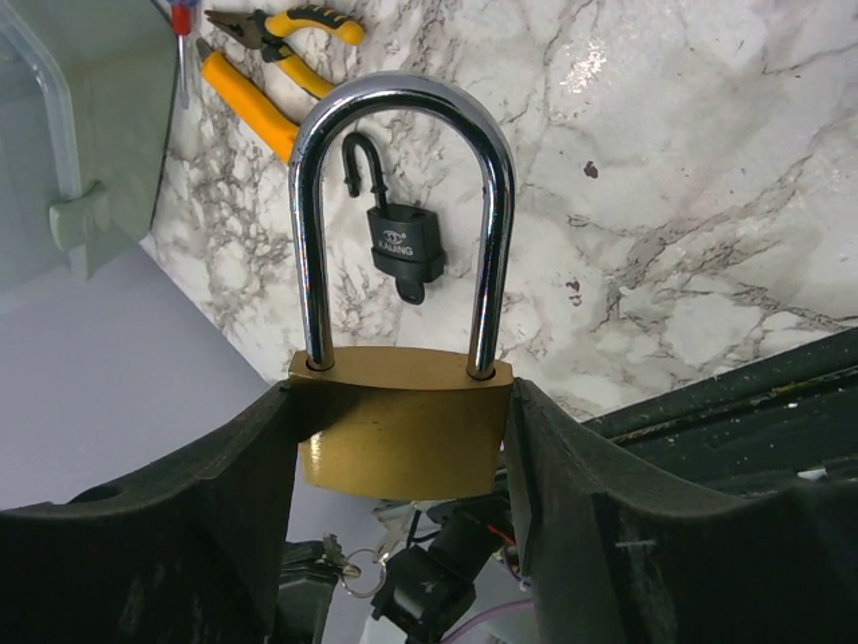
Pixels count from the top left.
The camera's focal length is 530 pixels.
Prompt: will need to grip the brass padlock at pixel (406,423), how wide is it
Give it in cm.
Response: 5 centimetres

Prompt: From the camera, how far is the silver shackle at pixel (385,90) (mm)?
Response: 92 millimetres

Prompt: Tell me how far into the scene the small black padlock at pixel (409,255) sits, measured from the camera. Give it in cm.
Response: 38 centimetres

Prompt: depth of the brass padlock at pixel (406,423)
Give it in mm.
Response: 135 millimetres

